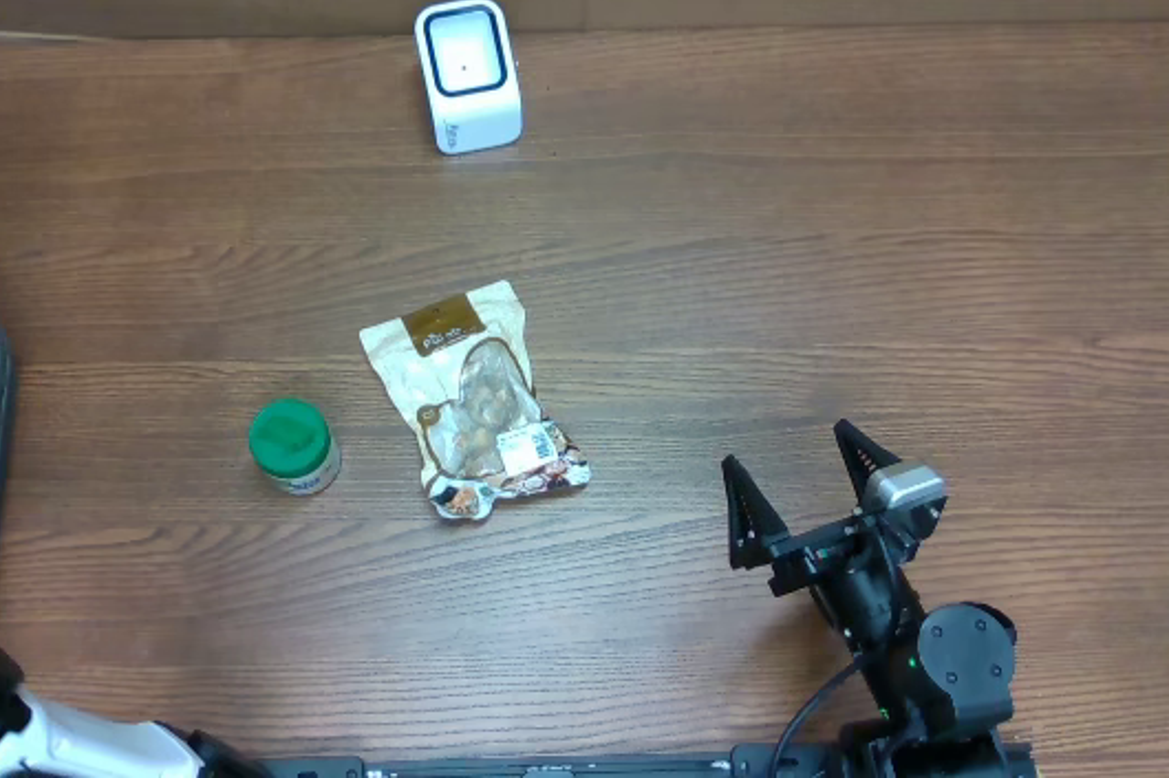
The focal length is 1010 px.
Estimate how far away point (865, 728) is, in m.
0.705
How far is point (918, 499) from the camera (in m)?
0.728
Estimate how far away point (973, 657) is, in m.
0.589
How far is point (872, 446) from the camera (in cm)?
73.7
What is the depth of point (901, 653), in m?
0.619
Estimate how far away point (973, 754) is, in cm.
63.7
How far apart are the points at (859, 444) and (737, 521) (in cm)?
10.9
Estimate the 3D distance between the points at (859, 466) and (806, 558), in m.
0.120
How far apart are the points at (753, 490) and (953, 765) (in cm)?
21.2
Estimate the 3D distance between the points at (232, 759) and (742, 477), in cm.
41.1
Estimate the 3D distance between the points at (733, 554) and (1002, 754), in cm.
20.8
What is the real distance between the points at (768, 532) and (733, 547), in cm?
5.5
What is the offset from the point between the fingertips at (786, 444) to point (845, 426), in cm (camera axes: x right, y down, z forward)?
4.6, -1.3, 0.3
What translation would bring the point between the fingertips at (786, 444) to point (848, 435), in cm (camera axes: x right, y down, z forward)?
4.7, -0.6, 0.4
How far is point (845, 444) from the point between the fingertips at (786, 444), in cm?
4.9
